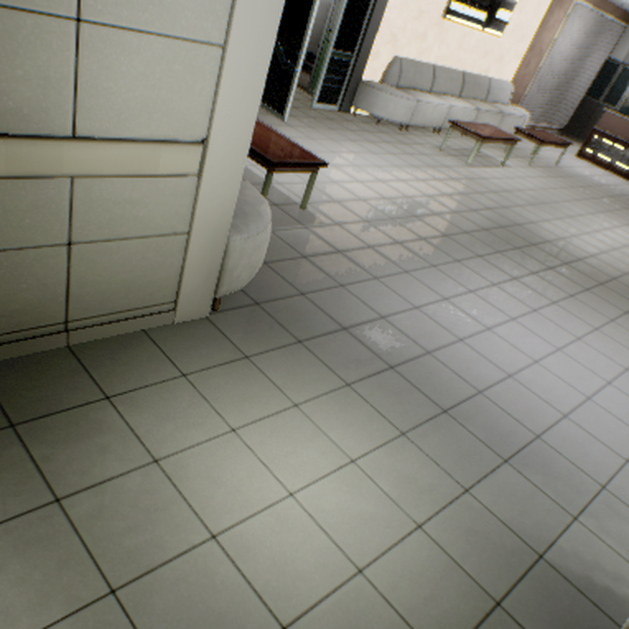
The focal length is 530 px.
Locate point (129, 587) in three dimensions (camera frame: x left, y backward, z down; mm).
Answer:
(742, -1909, 1092)

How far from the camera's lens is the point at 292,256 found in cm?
497

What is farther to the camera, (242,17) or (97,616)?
(242,17)

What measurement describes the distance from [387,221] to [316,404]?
379 cm

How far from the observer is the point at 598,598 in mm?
2706

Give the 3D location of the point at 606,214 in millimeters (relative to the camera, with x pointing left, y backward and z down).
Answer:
(-5375, -10831, -1725)

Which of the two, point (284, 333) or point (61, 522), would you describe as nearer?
point (61, 522)

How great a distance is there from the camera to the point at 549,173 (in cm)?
1255

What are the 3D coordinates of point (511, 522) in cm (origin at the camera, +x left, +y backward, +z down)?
(-111, -297, 120)

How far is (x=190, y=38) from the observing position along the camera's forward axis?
260cm

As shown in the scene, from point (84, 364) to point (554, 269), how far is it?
6.05 metres

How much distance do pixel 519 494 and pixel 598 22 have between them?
16635 mm

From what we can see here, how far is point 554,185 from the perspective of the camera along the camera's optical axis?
1164cm

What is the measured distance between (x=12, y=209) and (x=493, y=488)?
2994mm

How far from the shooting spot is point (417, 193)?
802cm

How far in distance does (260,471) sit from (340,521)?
475mm

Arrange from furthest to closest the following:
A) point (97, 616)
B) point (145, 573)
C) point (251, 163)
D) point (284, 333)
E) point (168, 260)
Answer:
point (251, 163) → point (284, 333) → point (168, 260) → point (145, 573) → point (97, 616)

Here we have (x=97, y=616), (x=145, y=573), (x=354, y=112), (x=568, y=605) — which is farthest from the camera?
(x=354, y=112)

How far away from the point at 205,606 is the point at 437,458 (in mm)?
1767

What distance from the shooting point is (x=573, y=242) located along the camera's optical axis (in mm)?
8437

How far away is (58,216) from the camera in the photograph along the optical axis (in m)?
2.55

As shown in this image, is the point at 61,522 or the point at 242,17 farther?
the point at 242,17

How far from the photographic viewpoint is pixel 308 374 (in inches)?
139
